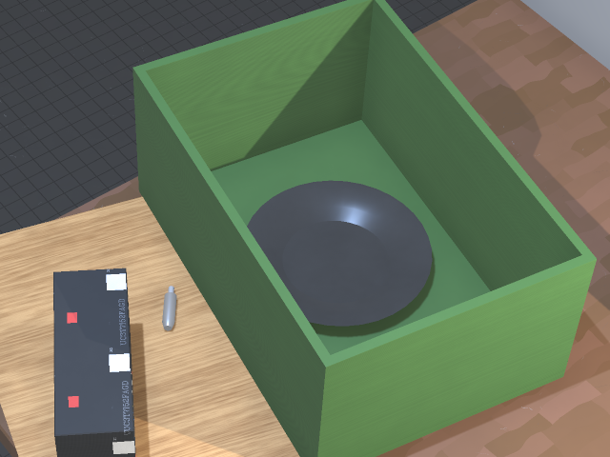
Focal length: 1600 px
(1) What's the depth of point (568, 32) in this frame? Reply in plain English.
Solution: Relative to the camera, point (568, 32) sits at a depth of 178 cm.
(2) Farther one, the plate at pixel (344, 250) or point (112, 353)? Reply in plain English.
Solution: Checking the plate at pixel (344, 250) against point (112, 353), the farther from the camera turns out to be the plate at pixel (344, 250).
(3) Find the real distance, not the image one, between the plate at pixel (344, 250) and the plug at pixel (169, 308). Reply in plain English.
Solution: The direct distance between the plate at pixel (344, 250) and the plug at pixel (169, 308) works out to 19 cm.
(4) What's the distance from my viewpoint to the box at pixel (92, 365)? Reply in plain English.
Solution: In this image, the depth of the box at pixel (92, 365) is roughly 134 cm.
